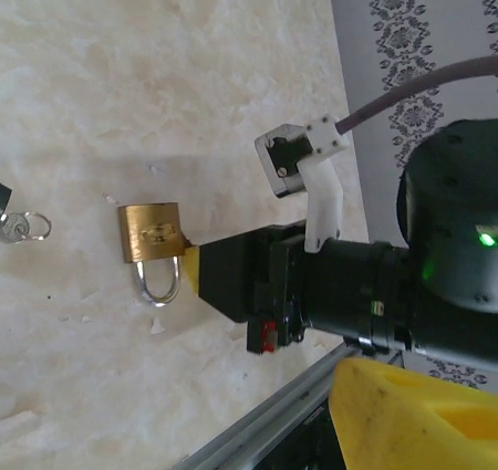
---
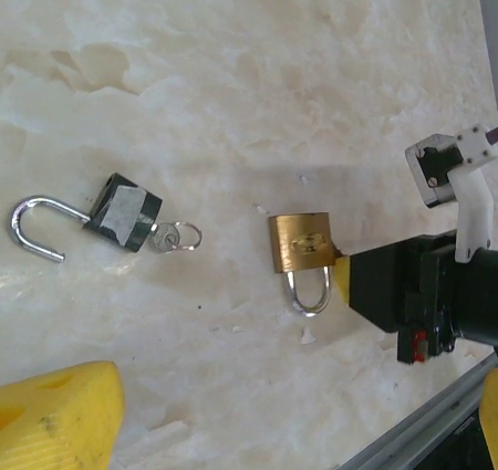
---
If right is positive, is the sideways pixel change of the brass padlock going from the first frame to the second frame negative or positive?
Positive
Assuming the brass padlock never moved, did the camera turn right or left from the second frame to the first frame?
Right
